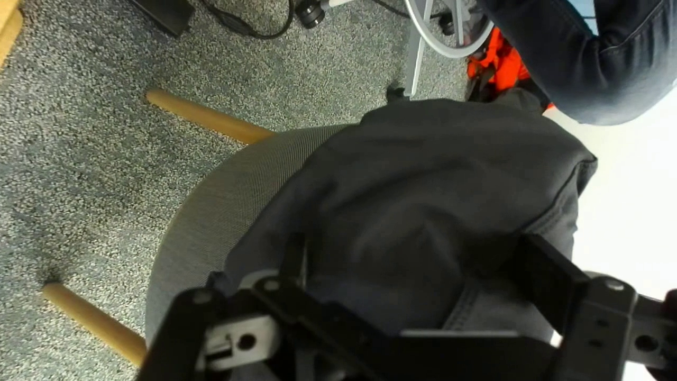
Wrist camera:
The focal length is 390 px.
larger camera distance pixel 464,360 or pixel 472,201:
pixel 472,201
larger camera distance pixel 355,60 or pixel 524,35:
pixel 355,60
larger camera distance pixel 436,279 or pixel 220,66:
pixel 220,66
